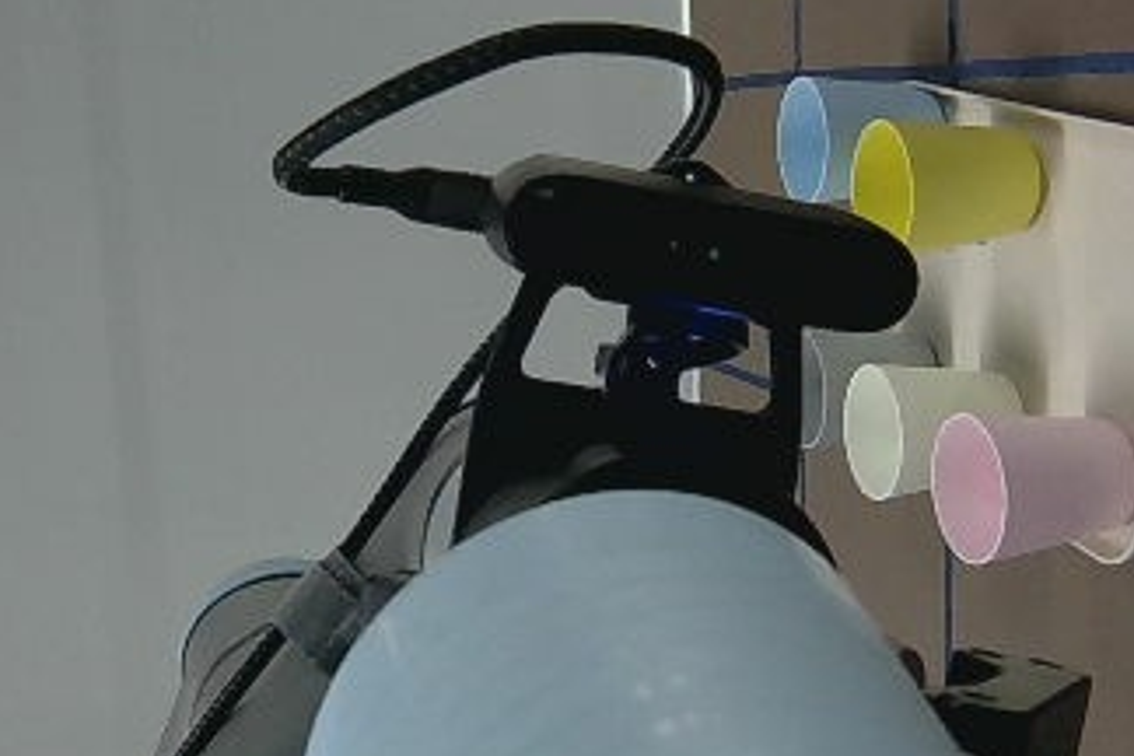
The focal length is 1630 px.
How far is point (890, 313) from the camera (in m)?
0.330
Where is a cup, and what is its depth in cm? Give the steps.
Position in the image: (1020, 481)
Edge pixels: (1036, 418), (1036, 547)
Apparent size = 547 - 418 = 129 px
Real size ~ 6.5 cm
Depth = focal length * real size / apparent size = 1630 * 6.5 / 129 = 82.1 cm
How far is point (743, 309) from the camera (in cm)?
32.6
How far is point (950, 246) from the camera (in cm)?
90.1
